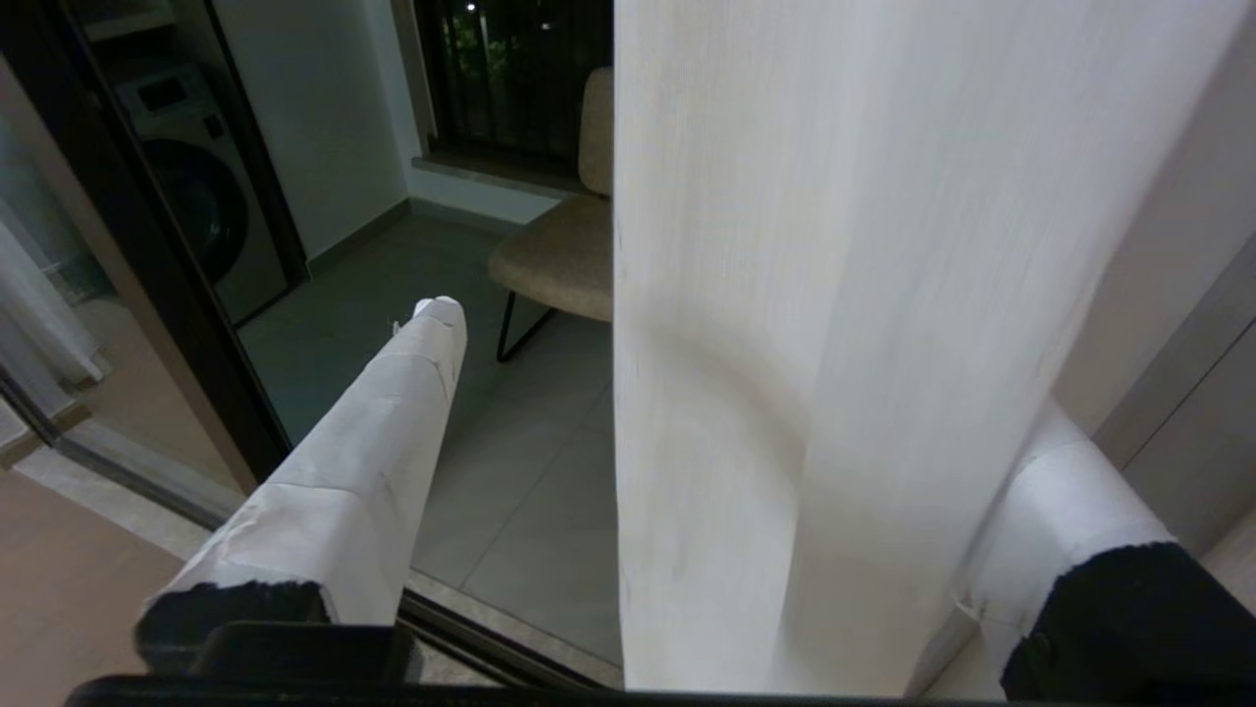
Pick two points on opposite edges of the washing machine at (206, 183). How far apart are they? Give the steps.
Actual span ≈ 81.1 cm
Opposite edges: (152, 69), (265, 304)
Span in pixels = √((265 - 152)² + (304 - 69)²) = 261 px
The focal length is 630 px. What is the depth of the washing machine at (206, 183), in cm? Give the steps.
Depth = focal length · actual span / span in pixels = 630 · 81.1 / 261 = 195.8 cm
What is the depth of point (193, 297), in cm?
99.4
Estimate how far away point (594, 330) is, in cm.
218.4
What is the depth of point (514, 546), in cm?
158.5
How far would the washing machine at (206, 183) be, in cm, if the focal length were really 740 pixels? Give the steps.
Depth = focal length · actual span / span in pixels = 740 · 81.1 / 261 = 229.9 cm
